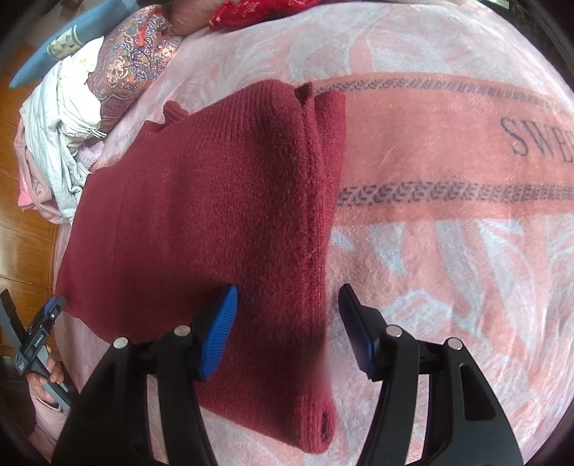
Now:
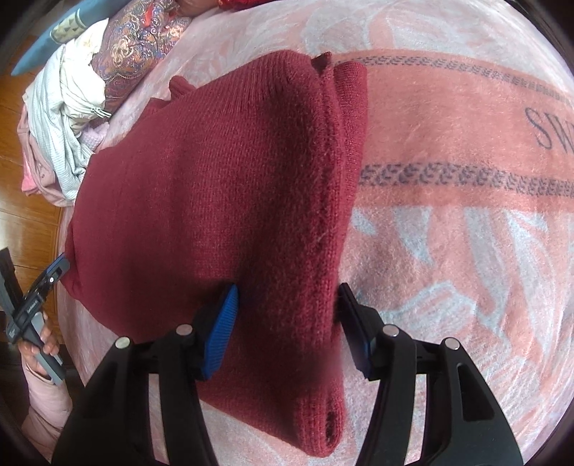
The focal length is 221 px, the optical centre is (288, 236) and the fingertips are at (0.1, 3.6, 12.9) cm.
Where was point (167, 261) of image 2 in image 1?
[166, 277]
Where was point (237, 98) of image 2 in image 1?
[227, 127]
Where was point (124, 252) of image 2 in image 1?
[123, 270]
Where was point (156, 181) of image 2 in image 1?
[155, 204]
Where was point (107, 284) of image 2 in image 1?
[107, 300]
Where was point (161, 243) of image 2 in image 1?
[161, 261]
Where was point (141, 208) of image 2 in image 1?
[140, 228]
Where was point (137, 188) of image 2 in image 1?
[136, 210]
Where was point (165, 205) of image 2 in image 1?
[164, 227]
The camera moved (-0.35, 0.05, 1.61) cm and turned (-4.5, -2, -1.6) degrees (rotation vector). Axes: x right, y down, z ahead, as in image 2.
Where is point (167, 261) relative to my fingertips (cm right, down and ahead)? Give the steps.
Same point in image 1: (166, 277)
Lens distortion: too large to triangulate
Depth ≈ 13.9 cm
Right of the camera ≈ -8.5 cm
Down from the camera ≈ 1.8 cm
From the fingertips = (right, down, depth) - fingertips = (-8.5, 1.8, 13.9) - (0.1, 3.6, 12.9) = (-8.6, -1.8, 1.0) cm
If I closed now, would that point be between the fingertips? no
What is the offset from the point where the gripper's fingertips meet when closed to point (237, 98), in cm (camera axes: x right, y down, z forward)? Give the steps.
Same point in image 1: (227, 127)
Lens distortion: too large to triangulate
Depth ≈ 13.9 cm
Right of the camera ≈ -3.8 cm
Down from the camera ≈ -10.4 cm
From the fingertips = (right, down, depth) - fingertips = (-3.8, -10.4, 13.9) - (0.1, 3.6, 12.9) = (-3.9, -14.0, 1.0) cm
If I closed now, would that point be between the fingertips? no
